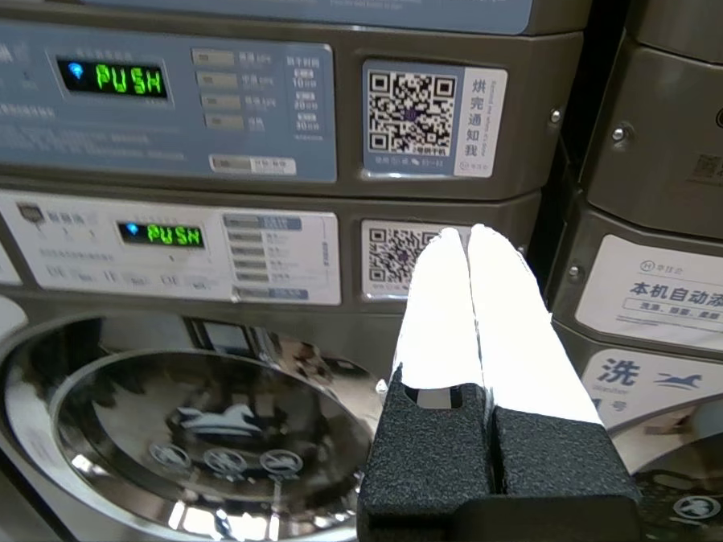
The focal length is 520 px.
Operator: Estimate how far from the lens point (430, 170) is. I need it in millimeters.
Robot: 402 mm
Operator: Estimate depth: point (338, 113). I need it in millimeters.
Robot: 376 mm
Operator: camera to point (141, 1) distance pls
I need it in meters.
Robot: 0.338 m
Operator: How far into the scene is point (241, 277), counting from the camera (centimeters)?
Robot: 48.7 cm
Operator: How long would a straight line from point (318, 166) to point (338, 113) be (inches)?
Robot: 1.8 in
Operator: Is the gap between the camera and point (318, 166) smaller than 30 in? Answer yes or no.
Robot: yes
